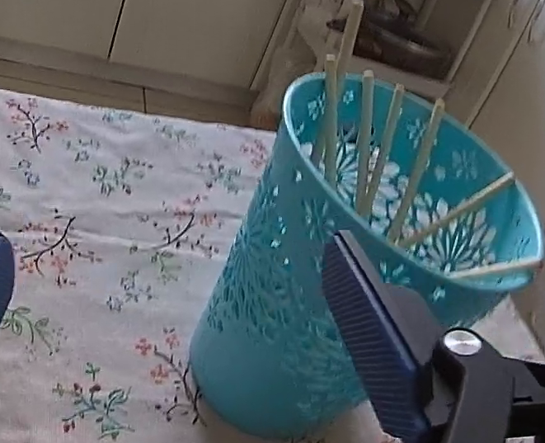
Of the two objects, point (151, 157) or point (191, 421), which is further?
point (151, 157)

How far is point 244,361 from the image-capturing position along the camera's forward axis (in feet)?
0.746

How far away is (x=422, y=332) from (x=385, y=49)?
0.989 metres

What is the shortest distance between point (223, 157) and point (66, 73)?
0.876m

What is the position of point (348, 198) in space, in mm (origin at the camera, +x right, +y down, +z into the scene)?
(40, -11, 263)

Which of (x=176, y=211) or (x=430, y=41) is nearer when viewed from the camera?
(x=176, y=211)

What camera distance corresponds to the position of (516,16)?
0.936m

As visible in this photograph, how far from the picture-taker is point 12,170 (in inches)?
12.07

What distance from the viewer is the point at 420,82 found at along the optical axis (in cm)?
106.5

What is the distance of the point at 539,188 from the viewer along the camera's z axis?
900 millimetres

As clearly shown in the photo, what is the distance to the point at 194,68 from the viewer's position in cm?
118.4

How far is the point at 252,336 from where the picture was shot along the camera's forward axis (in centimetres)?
21.6

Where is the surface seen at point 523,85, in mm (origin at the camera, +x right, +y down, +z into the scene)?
(531, -244, 938)

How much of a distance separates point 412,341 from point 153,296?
0.754 feet

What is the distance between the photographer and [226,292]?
232 mm

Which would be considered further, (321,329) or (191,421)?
(191,421)

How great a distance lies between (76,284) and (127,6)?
929 mm
